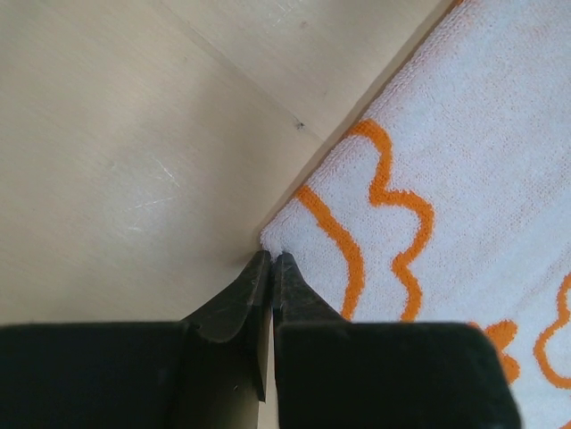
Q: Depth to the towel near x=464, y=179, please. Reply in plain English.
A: The photo places the towel near x=464, y=179 at a depth of 140 mm.
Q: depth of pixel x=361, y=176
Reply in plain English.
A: The photo places pixel x=361, y=176 at a depth of 135 mm.
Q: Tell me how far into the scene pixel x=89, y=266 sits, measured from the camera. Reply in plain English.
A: From the viewpoint of this photo, pixel x=89, y=266 is 142 mm away.
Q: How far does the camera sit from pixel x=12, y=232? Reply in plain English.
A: The distance between the lens and pixel x=12, y=232 is 133 mm.
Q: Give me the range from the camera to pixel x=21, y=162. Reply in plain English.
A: Pixel x=21, y=162 sits 125 mm from the camera.
